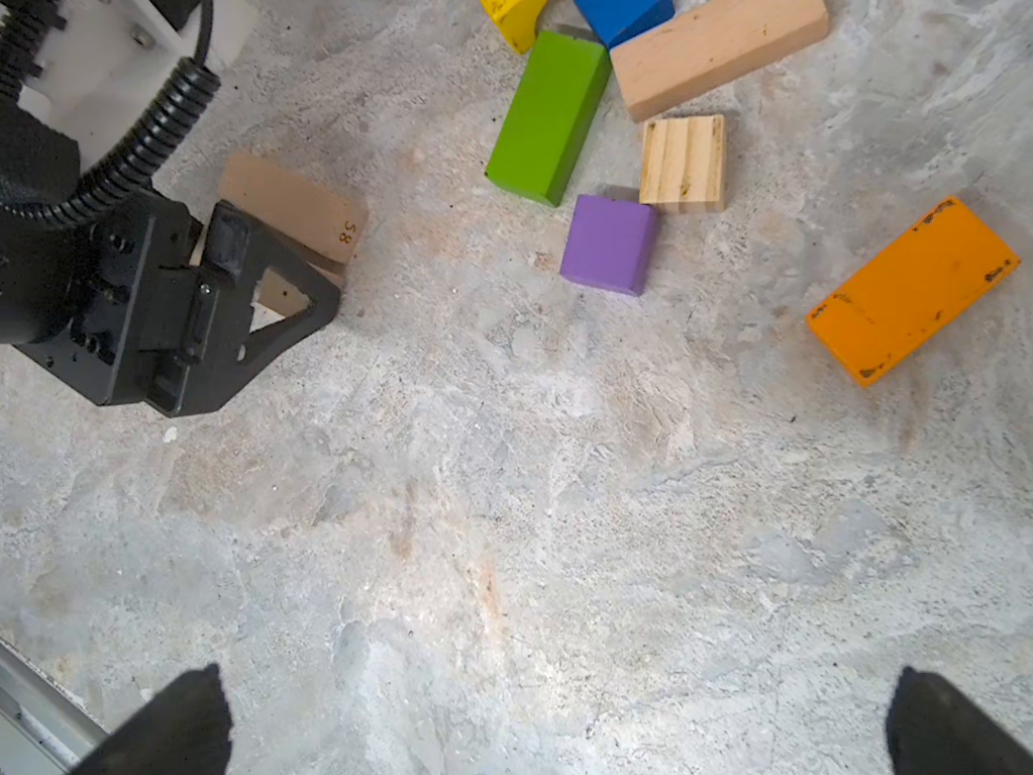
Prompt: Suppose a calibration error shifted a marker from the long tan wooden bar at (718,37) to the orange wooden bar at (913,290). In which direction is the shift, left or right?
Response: Right.

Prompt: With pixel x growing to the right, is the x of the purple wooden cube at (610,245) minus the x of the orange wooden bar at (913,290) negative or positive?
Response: Negative.

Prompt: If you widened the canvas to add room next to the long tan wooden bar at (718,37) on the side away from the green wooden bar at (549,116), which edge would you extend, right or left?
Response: Right.

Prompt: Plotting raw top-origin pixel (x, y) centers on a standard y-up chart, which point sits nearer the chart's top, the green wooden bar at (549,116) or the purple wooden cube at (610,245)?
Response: The purple wooden cube.

